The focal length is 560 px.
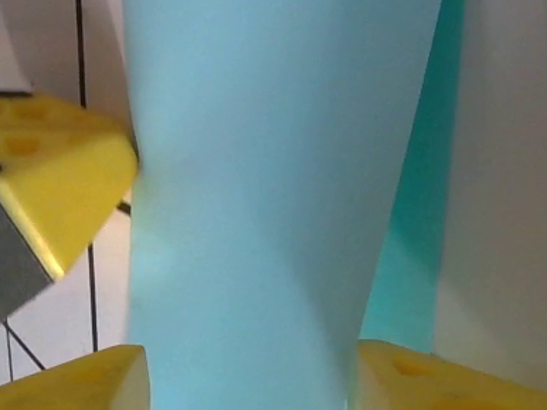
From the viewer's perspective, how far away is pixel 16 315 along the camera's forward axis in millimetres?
271

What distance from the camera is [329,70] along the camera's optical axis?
0.341 ft

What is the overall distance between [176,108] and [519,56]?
84 mm

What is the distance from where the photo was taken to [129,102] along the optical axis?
15.6cm

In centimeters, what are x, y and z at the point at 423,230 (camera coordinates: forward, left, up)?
(9.8, -2.5, -0.4)

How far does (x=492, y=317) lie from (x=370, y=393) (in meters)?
0.03

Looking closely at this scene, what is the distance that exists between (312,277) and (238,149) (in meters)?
0.03

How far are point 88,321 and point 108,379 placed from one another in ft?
0.46

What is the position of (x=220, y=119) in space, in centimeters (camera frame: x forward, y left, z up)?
(12.8, 1.2, 2.0)

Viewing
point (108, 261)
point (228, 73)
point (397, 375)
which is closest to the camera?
point (397, 375)

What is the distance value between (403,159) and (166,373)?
0.343 feet

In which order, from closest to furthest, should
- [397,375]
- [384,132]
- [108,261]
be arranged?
[397,375]
[384,132]
[108,261]

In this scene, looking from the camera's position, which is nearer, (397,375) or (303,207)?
(397,375)

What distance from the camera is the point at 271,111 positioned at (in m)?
0.12

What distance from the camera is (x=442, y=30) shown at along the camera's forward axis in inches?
3.43

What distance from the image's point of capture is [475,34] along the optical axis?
8.4 cm

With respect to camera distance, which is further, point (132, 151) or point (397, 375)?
point (132, 151)

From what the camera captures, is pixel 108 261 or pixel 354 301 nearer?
pixel 354 301

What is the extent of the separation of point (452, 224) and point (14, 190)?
0.314 ft

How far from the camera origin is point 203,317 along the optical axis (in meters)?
0.15

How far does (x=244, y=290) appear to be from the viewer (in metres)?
0.14

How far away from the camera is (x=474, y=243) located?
9.1cm

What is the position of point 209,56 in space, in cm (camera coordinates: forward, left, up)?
(12.6, 1.5, 3.4)
